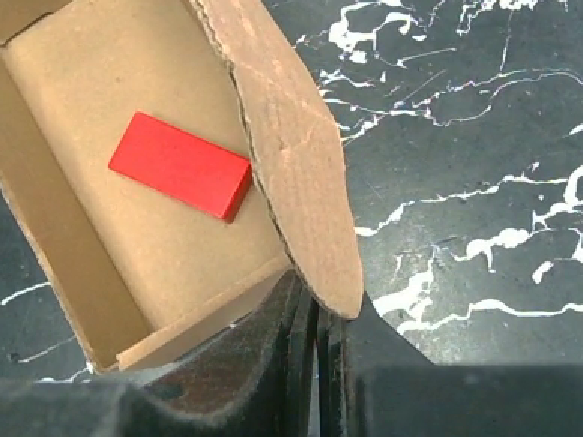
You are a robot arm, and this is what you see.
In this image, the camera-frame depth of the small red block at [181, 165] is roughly 25.8 centimeters.
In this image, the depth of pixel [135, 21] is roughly 28.8 centimeters.
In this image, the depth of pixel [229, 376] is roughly 8.1 centimeters.
